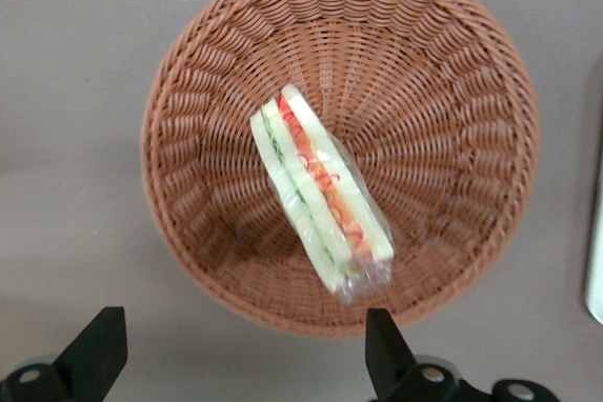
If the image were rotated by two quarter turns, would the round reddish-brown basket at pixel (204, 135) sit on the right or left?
Right.
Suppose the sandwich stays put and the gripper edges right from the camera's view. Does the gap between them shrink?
Yes.
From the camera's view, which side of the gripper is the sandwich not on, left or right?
Left.
